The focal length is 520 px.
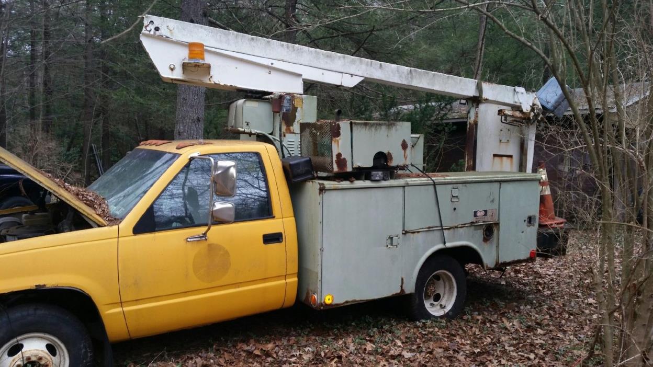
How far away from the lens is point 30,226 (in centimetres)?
485

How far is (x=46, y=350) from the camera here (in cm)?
385

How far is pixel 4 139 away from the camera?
59.1 feet

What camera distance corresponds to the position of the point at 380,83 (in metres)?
6.67

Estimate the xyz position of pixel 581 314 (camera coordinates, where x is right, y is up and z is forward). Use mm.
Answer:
(3108, -1607, 6395)

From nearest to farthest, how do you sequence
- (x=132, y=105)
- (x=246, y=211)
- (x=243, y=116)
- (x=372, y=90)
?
1. (x=246, y=211)
2. (x=243, y=116)
3. (x=372, y=90)
4. (x=132, y=105)

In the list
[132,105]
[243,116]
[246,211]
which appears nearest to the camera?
[246,211]

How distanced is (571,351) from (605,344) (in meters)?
1.17

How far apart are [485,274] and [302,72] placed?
4607 mm

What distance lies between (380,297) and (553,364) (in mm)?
1707

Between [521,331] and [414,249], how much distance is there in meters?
1.55

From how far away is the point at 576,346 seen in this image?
17.2 feet

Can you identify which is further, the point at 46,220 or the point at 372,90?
the point at 372,90

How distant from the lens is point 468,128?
744 centimetres

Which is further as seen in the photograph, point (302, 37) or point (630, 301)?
point (302, 37)

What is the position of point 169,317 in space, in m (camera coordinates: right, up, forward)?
(-1.32, -1.12, 4.39)

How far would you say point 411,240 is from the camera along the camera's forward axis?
5570 mm

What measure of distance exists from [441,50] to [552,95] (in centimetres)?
722

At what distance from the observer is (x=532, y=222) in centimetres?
661

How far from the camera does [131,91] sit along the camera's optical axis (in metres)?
16.6

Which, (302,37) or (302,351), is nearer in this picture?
(302,351)

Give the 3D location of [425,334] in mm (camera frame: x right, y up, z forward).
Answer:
(1052, -1601, 5555)

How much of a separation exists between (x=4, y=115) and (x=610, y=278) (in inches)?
753
